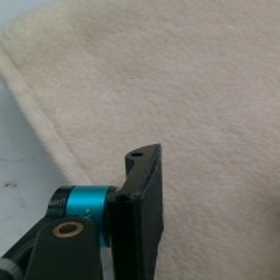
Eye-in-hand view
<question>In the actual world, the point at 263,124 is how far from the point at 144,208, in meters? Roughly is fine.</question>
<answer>0.06 m</answer>
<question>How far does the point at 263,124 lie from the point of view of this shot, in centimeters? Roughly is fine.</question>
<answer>11 cm</answer>
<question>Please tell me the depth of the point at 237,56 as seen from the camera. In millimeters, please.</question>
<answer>145 mm</answer>
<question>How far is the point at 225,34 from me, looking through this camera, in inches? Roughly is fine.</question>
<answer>6 in</answer>
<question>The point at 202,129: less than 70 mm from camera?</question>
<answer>no</answer>
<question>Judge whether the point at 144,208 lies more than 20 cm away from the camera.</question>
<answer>no</answer>
